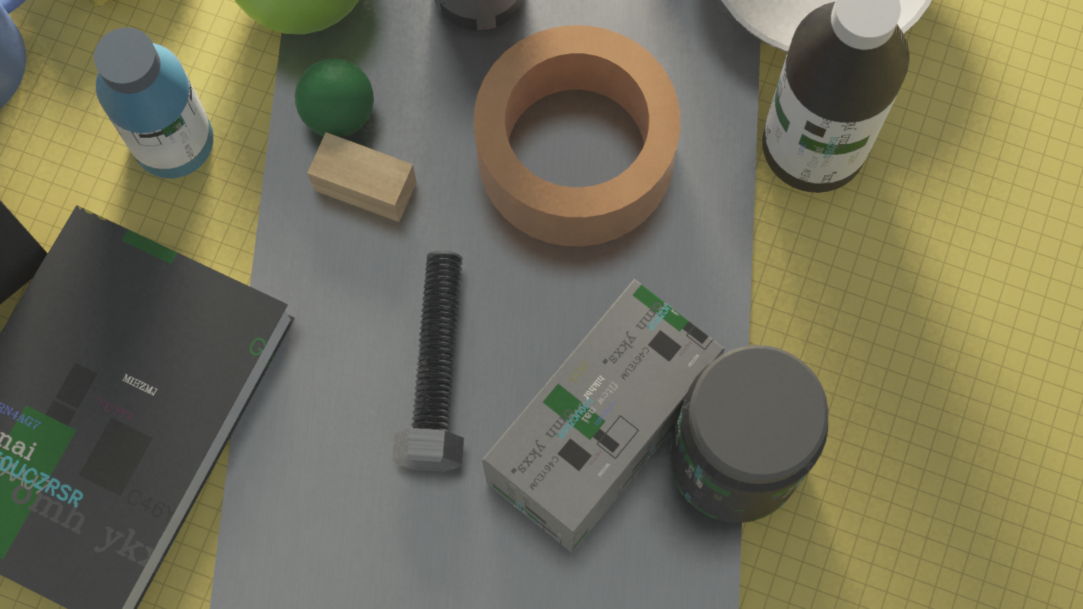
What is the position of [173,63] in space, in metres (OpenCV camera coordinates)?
(-0.187, -0.123, 0.870)

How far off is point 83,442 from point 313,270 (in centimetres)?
15.1

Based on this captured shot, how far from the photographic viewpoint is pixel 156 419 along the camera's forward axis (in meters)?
0.875

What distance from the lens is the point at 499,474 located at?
2.723 feet

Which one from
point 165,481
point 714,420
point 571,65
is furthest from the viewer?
point 571,65

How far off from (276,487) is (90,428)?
0.325ft

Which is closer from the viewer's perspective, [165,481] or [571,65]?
[165,481]

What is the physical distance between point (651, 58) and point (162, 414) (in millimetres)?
315

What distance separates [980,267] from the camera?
925mm

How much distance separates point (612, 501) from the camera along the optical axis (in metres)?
0.877

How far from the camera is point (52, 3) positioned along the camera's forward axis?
973 mm

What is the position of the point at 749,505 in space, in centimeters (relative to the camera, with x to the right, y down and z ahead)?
(10.1, 9.7, 82.8)

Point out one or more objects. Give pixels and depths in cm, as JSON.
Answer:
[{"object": "box", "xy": [600, 415], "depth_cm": 83.5}, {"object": "ball", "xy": [334, 97], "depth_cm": 90.9}]

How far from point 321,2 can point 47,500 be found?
29.6cm

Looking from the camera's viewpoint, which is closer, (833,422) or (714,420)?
(714,420)

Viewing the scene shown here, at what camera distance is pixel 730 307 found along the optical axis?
91.8 cm

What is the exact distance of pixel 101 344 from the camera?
887 millimetres

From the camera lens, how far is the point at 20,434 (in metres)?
0.874
